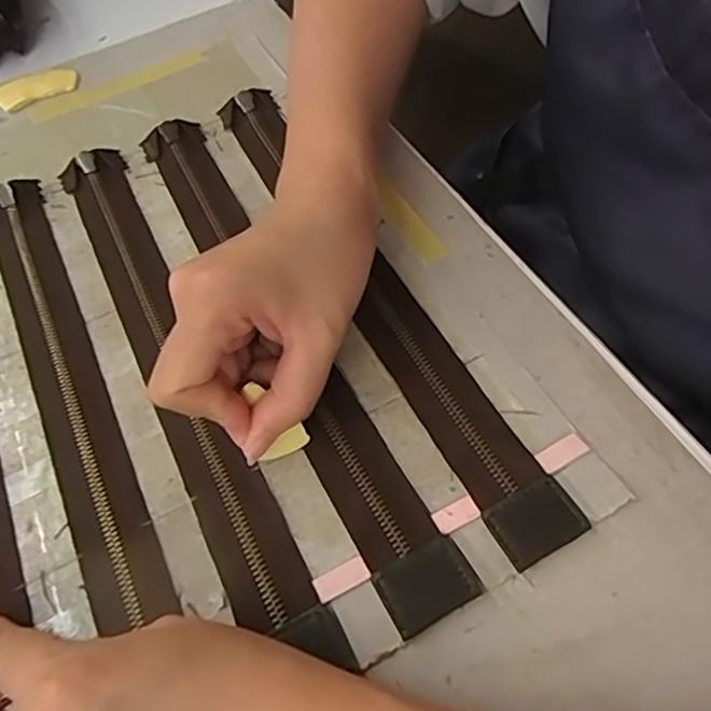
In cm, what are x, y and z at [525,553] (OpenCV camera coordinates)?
(6.6, 7.7, 24.4)

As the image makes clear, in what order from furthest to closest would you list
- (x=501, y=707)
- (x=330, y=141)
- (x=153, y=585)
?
(x=330, y=141)
(x=153, y=585)
(x=501, y=707)

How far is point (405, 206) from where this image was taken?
343mm

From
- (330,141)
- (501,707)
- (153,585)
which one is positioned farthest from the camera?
(330,141)

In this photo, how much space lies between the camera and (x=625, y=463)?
0.264 meters

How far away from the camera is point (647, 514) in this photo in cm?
25.1

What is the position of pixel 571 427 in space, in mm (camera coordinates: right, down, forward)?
(94, 31, 273)

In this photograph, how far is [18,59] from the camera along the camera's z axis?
0.443 metres

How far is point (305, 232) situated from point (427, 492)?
0.394 feet

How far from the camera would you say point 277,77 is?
41.7 cm

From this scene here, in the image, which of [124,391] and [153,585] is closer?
[153,585]

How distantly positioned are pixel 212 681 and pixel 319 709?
0.034m

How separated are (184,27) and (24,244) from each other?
8.16 inches

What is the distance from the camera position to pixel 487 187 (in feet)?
1.493

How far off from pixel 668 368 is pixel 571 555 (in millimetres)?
121

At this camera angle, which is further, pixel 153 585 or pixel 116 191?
pixel 116 191

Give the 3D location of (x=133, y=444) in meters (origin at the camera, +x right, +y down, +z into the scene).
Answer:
(-0.102, 0.041, 0.287)

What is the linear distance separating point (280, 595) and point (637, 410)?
0.560 ft

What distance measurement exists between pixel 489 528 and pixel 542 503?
24mm

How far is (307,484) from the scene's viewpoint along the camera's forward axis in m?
0.274

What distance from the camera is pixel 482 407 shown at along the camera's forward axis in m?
0.283

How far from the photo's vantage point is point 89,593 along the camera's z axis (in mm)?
254

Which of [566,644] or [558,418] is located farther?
[558,418]
